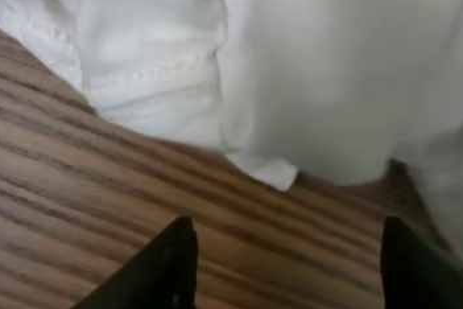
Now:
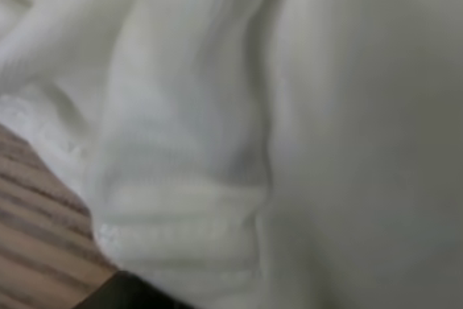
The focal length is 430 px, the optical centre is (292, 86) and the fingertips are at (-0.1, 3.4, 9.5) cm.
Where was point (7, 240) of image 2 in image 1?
[2, 133]
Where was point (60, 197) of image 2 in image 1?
[49, 90]
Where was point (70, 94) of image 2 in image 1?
out of view
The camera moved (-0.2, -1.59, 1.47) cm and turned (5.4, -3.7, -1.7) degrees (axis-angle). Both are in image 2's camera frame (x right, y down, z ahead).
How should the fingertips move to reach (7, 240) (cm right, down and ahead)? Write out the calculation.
Same point in image 1: (2, 133)
Lens distortion: small
Without the rotation = (2, 133) rotated by (-5.4, 3.7, 1.7) degrees = (35, 164)
Disparity in y = 164 - 240 = -76 px
Pixels from centre = 164 - 86 = 78 px
Depth = (focal length * move down - pixels from centre * move ahead) / disparity = (430 * (-1.59) - 78 * 1.47) / (-76) = (-683.7 - 114.66) / (-76) = -798.36 / (-76) = 10.5 cm
Right of the camera = (x - centre x) * depth / focal length = (7 - 292) * 10.5 / 430 = -7.0 cm
Down from the camera = (y - centre y) * depth / focal length = (240 - 86) * 10.5 / 430 = 3.8 cm
From the fingertips = (right, down, depth) - fingertips = (-7.0, 3.8, 10.5) - (-0.1, 3.4, 9.5) = (-6.9, 0.4, 1.0) cm
Is that point where the fingertips would close? no
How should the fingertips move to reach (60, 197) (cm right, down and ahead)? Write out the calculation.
Same point in image 1: (49, 90)
Lens distortion: small
Without the rotation = (49, 90) rotated by (-5.4, 3.7, 1.7) degrees = (83, 123)
Disparity in y = 123 - 197 = -74 px
Pixels from centre = 123 - 86 = 37 px
Depth = (focal length * move down - pixels from centre * move ahead) / disparity = (430 * (-1.59) - 37 * 1.47) / (-74) = (-683.7 - 54.39) / (-74) = -738.09 / (-74) = 10.0 cm
Right of the camera = (x - centre x) * depth / focal length = (60 - 292) * 10.0 / 430 = -5.4 cm
Down from the camera = (y - centre y) * depth / focal length = (197 - 86) * 10.0 / 430 = 2.6 cm
From the fingertips = (right, down, depth) - fingertips = (-5.4, 2.6, 10.0) - (-0.1, 3.4, 9.5) = (-5.3, -0.8, 0.5) cm
Is that point where the fingertips would close? no
